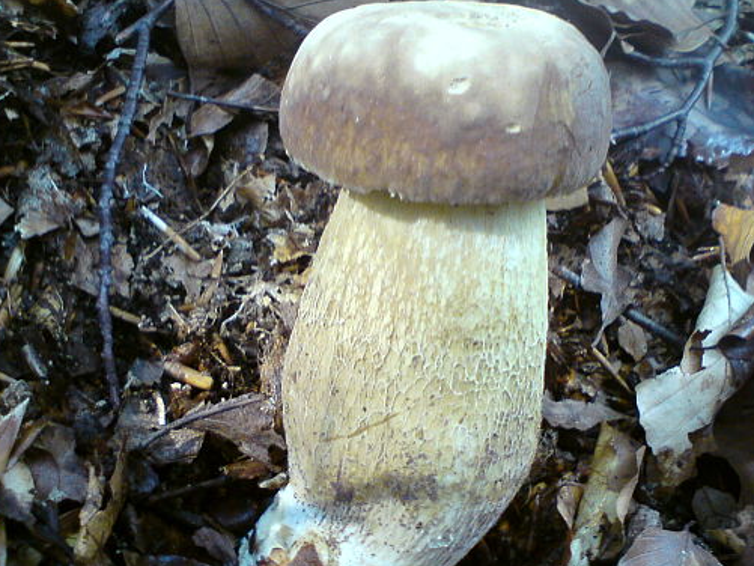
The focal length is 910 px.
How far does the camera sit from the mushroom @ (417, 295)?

22.4 cm.

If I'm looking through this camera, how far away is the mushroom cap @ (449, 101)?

19.6 cm.

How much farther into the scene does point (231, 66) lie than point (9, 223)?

5.3 cm.

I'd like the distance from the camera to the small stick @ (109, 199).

29.7 cm.

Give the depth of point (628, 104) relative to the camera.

36.1 cm.

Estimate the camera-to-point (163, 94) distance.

32.5 cm.

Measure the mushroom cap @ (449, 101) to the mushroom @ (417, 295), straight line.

5.0 cm.

